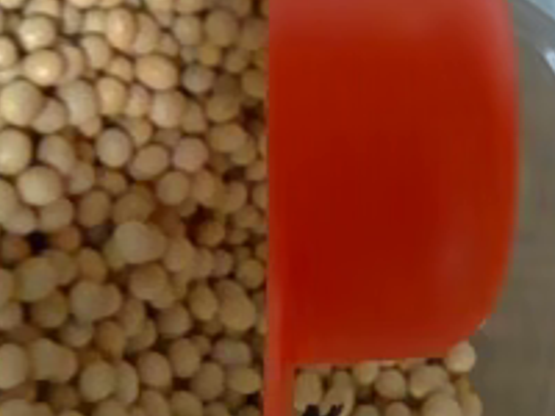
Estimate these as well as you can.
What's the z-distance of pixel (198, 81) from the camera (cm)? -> 16.0 cm.
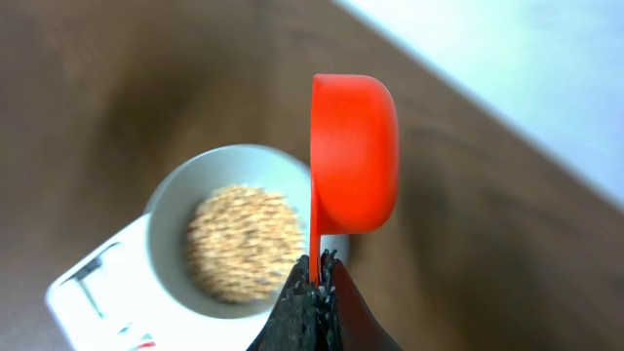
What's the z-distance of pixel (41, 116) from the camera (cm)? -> 32.8 cm.
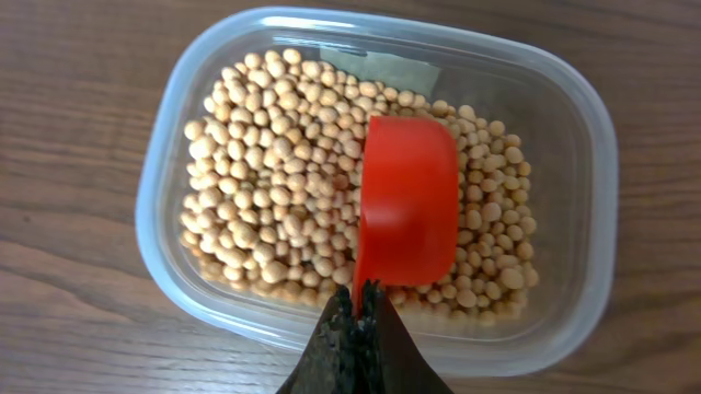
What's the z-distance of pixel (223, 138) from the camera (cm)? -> 12.9 cm.
